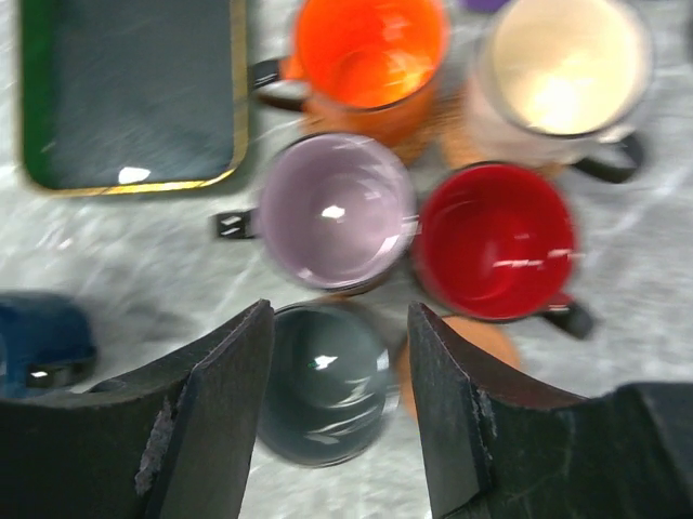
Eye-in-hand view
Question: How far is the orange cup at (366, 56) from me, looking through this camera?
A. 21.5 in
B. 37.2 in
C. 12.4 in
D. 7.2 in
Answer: C

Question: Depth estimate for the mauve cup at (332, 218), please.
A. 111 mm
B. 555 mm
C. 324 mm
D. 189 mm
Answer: C

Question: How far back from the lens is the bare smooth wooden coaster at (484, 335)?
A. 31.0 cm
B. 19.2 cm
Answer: A

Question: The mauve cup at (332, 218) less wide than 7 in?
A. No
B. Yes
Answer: B

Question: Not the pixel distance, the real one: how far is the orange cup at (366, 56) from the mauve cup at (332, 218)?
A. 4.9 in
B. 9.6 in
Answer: A

